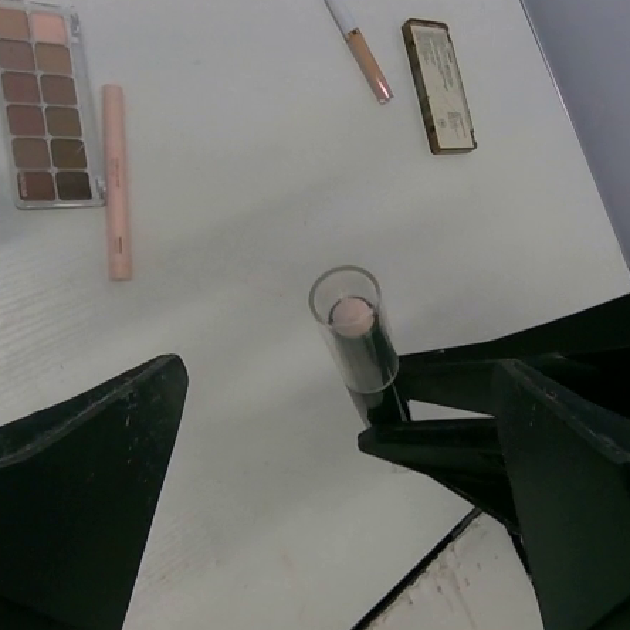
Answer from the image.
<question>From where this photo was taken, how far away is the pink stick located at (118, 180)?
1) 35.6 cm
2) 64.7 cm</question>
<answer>1) 35.6 cm</answer>
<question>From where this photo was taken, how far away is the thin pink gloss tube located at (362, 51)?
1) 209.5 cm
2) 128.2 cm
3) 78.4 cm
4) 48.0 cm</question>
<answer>4) 48.0 cm</answer>
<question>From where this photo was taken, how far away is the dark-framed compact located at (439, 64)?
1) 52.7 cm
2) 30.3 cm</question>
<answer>1) 52.7 cm</answer>
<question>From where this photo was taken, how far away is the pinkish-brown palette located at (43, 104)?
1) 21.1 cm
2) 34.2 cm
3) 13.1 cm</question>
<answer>2) 34.2 cm</answer>
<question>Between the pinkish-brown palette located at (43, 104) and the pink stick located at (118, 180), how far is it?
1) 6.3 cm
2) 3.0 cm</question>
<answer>1) 6.3 cm</answer>
